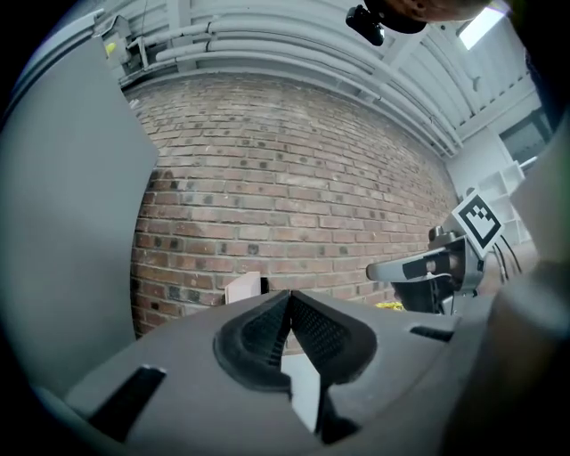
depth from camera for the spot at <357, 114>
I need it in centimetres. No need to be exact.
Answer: 84 centimetres.
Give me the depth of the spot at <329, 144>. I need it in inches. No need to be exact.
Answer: 26 inches.
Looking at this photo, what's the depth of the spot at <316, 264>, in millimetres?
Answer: 495 millimetres.
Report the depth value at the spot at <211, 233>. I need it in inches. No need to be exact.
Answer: 17 inches.
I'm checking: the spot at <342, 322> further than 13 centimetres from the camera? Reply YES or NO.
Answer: NO.
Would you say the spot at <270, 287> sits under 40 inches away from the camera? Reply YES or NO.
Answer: YES.
